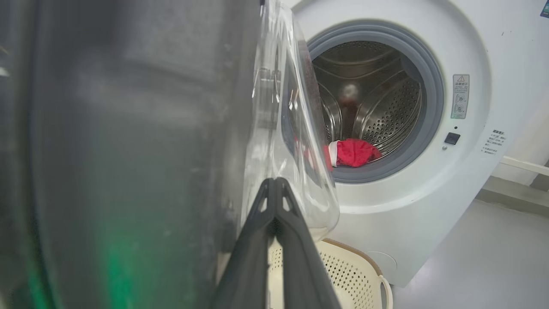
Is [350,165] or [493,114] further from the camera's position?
[350,165]

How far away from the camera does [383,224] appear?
0.509m

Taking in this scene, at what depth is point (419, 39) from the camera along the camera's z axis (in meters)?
0.353

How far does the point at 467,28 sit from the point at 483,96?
0.123 meters

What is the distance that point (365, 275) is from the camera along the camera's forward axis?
1.703ft

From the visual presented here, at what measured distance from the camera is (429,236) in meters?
0.485

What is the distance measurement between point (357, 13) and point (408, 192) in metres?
0.391

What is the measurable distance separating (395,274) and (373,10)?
2.130 ft

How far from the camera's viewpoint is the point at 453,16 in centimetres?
31.9

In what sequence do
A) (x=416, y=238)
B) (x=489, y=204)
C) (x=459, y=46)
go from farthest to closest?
(x=489, y=204) > (x=416, y=238) > (x=459, y=46)

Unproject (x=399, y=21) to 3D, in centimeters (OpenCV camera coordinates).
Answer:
(21.7, -21.9, 35.0)

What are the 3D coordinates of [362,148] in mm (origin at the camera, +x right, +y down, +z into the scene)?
(231, 2, 544)

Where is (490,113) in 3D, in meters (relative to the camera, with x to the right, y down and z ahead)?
(0.384, -0.062, 0.351)

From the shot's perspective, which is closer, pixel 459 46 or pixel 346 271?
pixel 459 46

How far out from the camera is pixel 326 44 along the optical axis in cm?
40.4

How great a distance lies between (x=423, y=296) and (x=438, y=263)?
0.172 metres

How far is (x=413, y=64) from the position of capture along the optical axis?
376 mm

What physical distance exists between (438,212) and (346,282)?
0.301 metres

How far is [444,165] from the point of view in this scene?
1.398 feet

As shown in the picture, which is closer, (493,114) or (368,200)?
(493,114)

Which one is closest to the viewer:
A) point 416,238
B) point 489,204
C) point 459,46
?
point 459,46

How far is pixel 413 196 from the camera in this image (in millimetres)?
466

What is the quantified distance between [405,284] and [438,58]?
593 mm
